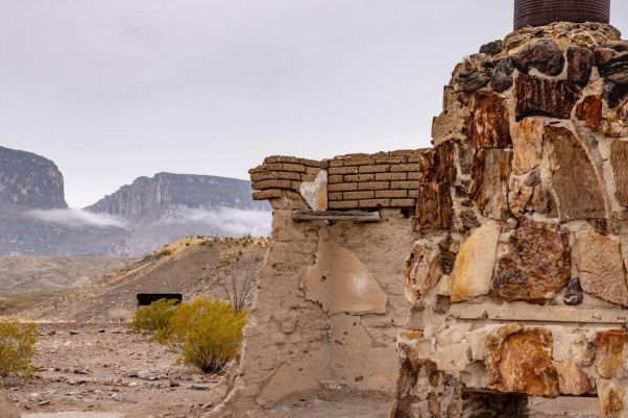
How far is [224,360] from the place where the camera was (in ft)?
49.6

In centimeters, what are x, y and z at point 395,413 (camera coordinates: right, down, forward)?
(49, 122, 556)

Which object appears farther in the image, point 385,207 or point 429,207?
point 385,207

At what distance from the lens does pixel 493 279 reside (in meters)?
5.37

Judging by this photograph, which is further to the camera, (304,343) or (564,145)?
(304,343)

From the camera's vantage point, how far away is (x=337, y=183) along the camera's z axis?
11.2 metres

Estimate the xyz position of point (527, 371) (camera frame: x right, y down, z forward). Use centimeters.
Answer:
(117, 89, 512)

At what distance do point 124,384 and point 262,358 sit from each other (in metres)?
4.00

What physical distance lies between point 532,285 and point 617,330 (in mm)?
535

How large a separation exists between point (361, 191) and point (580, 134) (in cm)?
580

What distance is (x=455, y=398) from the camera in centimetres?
540

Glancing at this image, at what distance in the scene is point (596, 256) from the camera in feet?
16.7

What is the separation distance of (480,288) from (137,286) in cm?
4032

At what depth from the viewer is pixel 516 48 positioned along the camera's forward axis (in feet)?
18.5

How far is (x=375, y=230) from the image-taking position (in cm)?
1110

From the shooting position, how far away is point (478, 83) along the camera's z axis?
570 centimetres

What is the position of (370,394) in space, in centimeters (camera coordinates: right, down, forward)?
(66, 217, 1090)

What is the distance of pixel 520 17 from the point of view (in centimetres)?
576

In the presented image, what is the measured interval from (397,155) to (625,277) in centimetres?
604

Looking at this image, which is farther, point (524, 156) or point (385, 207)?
point (385, 207)

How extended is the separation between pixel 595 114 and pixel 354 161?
599cm

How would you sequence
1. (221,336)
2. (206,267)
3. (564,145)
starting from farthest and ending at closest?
1. (206,267)
2. (221,336)
3. (564,145)

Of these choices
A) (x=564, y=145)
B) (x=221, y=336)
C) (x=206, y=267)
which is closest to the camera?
(x=564, y=145)
